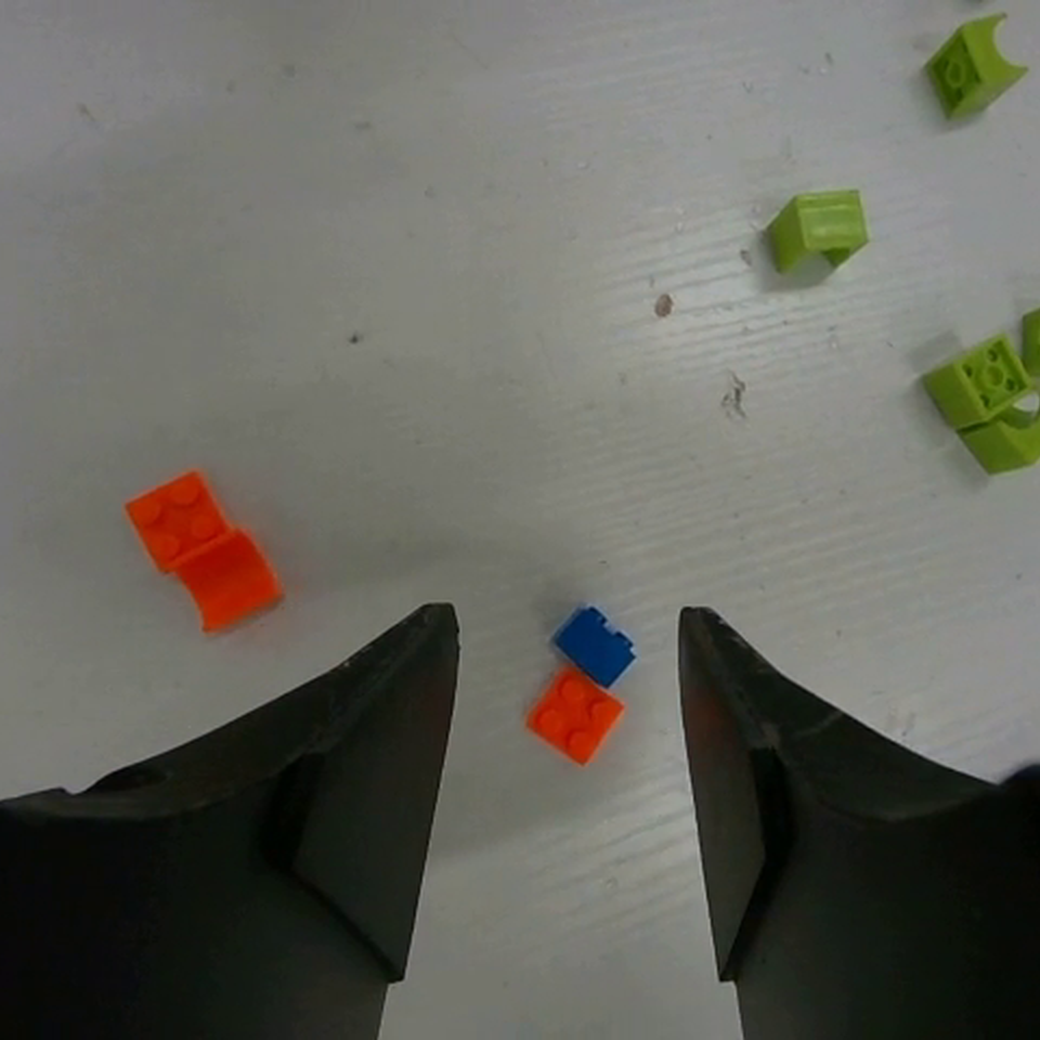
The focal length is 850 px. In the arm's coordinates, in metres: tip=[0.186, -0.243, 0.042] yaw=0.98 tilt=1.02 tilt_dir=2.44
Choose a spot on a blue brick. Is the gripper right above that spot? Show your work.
Blue brick: at (586, 640)
Spot straight below the gripper: (556, 626)
Offset right in the picture ≈ 0.007 m
Offset up in the picture ≈ -0.003 m
Picture right, in the arm's axes = (cos(yaw), sin(yaw)) = (cos(0.98), sin(0.98)) = (0.557, 0.830)
Picture up, in the arm's axes = (-sin(yaw), cos(yaw)) = (-0.830, 0.557)
Move = offset right · picture right + offset up · picture up = 0.007 · (0.557, 0.830) + (-0.003) · (-0.830, 0.557) = (0.006, 0.004) m
Target = tip + move = (0.186, -0.243) + (0.006, 0.004) = (0.192, -0.239) m
Distance to move = √(0.006² + 0.004²) = 0.007 m
Lined up (within 0.02 m)? 0.007 < 0.02, so yes
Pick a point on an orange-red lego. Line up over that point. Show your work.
Orange-red lego: at (575, 713)
Spot straight below the gripper: (556, 626)
Offset right in the picture ≈ 0.005 m
Offset up in the picture ≈ -0.020 m
Picture right, in the arm's axes = (cos(yaw), sin(yaw)) = (cos(0.98), sin(0.98)) = (0.557, 0.830)
Picture up, in the arm's axes = (-sin(yaw), cos(yaw)) = (-0.830, 0.557)
Move = offset right · picture right + offset up · picture up = 0.005 · (0.557, 0.830) + (-0.020) · (-0.830, 0.557) = (0.019, -0.007) m
Target = tip + move = (0.186, -0.243) + (0.019, -0.007) = (0.205, -0.250) m
Distance to move = √(0.019² + (-0.007)²) = 0.02025 m
Lined up before moving (within 0.02 m)? 0.02025 ≥ 0.02, so no
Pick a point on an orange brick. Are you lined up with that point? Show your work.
Orange brick: at (180, 521)
Spot straight below the gripper: (556, 626)
Offset right in the picture ≈ -0.077 m
Offset up in the picture ≈ 0.022 m
Picture right, in the arm's axes = (cos(yaw), sin(yaw)) = (cos(0.98), sin(0.98)) = (0.557, 0.830)
Picture up, in the arm's axes = (-sin(yaw), cos(yaw)) = (-0.830, 0.557)
Move = offset right · picture right + offset up · picture up = -0.077 · (0.557, 0.830) + 0.022 · (-0.830, 0.557) = (-0.061, -0.052) m
Target = tip + move = (0.186, -0.243) + (-0.061, -0.052) = (0.125, -0.295) m
Distance to move = √((-0.061)² + (-0.052)²) = 0.080 m
Lined up (within 0.02 m)? 0.080 ≥ 0.02, so no
